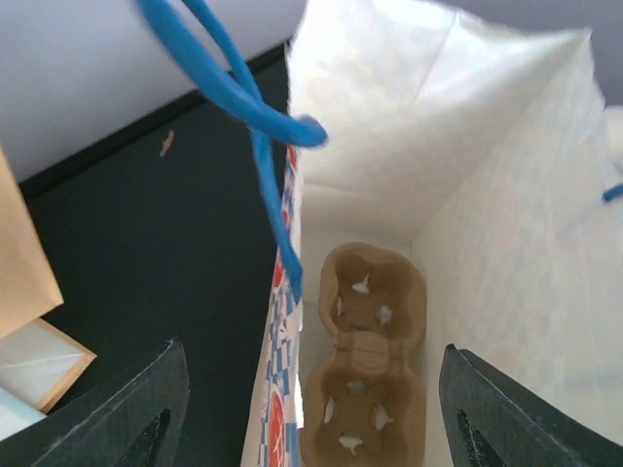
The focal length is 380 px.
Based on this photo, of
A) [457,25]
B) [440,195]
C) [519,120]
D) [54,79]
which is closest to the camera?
[457,25]

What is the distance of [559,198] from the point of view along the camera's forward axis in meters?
0.21

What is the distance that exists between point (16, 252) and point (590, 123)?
38.0 centimetres

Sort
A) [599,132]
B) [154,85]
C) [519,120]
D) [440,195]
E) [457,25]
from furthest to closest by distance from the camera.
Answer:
[154,85] → [440,195] → [519,120] → [457,25] → [599,132]

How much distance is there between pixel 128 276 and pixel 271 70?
0.34m

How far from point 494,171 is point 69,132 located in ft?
1.44

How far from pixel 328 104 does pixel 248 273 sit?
0.21 m

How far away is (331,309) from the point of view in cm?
36.0

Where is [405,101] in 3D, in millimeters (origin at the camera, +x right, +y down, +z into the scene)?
(62, -91, 256)

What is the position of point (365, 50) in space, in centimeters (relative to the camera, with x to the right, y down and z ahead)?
(3.0, -10.7, 21.9)

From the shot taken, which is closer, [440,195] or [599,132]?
[599,132]

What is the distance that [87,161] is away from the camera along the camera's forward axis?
1.422 ft

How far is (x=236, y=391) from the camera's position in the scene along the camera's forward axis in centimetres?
35.6

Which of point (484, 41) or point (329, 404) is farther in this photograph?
point (329, 404)

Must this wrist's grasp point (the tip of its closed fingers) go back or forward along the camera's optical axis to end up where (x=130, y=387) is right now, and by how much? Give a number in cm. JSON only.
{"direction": "back", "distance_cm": 2.7}

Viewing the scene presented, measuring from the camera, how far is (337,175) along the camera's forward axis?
0.33 metres

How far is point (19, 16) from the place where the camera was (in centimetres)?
31.4

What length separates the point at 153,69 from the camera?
0.45m

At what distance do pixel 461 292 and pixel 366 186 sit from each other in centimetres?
12.1

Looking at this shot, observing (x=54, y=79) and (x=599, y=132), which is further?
(x=54, y=79)

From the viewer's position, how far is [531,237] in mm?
224

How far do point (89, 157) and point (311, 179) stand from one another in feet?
0.92

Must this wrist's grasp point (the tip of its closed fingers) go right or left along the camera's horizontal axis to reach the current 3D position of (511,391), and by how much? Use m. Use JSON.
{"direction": "right", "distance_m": 0.035}

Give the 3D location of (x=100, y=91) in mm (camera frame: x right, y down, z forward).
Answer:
(-235, -160, 420)

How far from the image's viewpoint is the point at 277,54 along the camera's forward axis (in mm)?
568

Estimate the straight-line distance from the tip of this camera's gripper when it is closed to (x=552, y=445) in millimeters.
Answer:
54

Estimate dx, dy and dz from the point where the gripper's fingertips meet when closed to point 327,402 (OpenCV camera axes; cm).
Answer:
(1.3, 11.7, 24.9)
